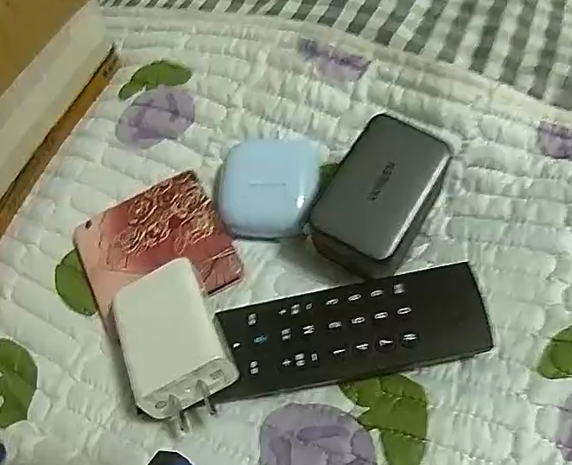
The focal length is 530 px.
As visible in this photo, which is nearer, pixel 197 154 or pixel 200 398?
pixel 200 398

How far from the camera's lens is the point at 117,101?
0.30 meters

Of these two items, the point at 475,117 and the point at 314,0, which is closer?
the point at 475,117

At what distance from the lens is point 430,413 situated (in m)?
0.18

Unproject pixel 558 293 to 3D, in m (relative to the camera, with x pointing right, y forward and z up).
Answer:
(0.111, 0.197, -0.023)

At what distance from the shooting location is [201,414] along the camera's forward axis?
0.20 meters

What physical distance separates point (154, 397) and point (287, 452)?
53mm

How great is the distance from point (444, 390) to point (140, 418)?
121 millimetres

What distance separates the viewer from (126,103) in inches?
11.66

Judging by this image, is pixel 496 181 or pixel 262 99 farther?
pixel 262 99

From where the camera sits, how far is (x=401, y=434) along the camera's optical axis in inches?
7.07

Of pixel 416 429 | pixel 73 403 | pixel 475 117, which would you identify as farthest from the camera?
pixel 475 117

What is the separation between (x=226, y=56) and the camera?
0.29 m

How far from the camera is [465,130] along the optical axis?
0.24m

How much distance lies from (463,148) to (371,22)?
94 mm

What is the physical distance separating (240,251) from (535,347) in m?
0.14

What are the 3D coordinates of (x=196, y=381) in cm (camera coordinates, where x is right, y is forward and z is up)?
(-3.4, 18.7, -5.3)

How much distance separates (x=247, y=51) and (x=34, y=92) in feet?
0.39

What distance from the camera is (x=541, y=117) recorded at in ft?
0.79

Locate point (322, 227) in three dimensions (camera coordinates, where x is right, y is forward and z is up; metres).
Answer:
(0.015, 0.218, 0.002)

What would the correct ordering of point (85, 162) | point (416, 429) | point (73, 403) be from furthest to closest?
point (85, 162), point (73, 403), point (416, 429)

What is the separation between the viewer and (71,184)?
0.902 ft

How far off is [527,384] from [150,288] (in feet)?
0.49
